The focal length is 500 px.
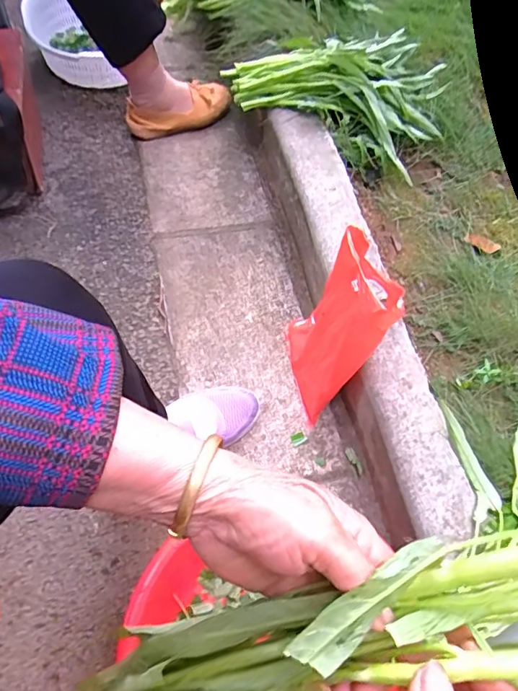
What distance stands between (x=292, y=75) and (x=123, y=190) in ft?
1.300

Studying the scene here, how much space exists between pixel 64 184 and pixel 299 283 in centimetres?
50.7

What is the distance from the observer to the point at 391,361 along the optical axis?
721mm

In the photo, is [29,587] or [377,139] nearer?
[29,587]

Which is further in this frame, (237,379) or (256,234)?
(256,234)

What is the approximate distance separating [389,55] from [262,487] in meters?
1.076

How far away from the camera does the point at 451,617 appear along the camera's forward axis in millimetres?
230

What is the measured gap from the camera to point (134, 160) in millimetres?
1050

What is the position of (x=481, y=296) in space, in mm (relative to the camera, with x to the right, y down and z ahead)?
(378, -84, 843)

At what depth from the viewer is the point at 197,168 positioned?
1.053 m

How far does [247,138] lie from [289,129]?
0.180 m

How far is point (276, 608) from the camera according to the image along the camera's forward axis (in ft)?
0.874

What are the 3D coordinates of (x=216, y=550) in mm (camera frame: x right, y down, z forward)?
(-22, 107, 260)

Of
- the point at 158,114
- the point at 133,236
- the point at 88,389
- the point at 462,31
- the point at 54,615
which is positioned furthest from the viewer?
the point at 462,31

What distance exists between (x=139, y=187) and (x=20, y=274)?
72.8 centimetres

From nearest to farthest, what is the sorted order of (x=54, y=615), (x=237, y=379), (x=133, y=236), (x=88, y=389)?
(x=88, y=389) → (x=54, y=615) → (x=237, y=379) → (x=133, y=236)

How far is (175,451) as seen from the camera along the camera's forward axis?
26.0 cm

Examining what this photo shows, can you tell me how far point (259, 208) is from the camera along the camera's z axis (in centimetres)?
102.3

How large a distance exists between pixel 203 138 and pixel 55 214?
0.363 metres

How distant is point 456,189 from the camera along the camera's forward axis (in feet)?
3.287

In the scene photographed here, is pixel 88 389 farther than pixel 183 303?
No

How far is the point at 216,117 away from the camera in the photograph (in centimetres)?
110.5

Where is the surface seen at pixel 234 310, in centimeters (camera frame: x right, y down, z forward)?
(-4.4, -6.3, 88.8)
